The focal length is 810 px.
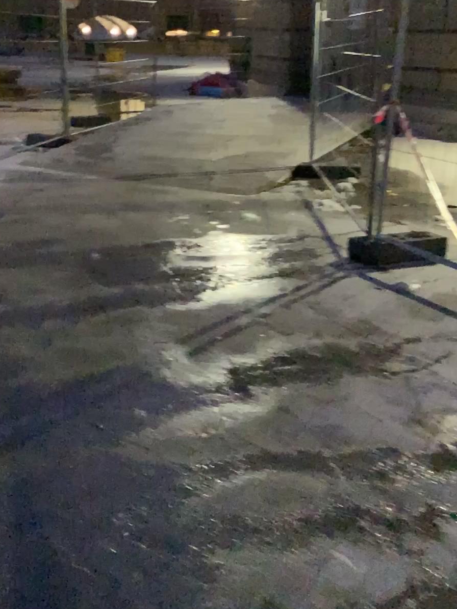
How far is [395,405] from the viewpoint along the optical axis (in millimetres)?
3412

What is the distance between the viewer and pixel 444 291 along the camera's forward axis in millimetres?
4875

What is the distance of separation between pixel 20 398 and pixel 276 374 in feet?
3.67

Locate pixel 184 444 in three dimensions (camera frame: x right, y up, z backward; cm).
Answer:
(-16, -51, -304)

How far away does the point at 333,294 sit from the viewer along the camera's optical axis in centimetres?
470

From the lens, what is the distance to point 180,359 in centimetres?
379

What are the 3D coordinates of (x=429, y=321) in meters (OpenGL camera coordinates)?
(1.05, -0.09, -4.35)

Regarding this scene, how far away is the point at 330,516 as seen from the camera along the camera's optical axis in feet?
8.69

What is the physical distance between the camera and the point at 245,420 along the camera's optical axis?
10.6 feet

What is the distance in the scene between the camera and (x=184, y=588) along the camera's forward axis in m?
2.27

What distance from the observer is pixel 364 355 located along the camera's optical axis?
12.8ft

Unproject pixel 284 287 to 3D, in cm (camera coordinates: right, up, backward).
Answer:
(33, 10, -481)

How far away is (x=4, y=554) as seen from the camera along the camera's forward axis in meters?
2.36

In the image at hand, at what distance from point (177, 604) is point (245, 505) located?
0.54 metres
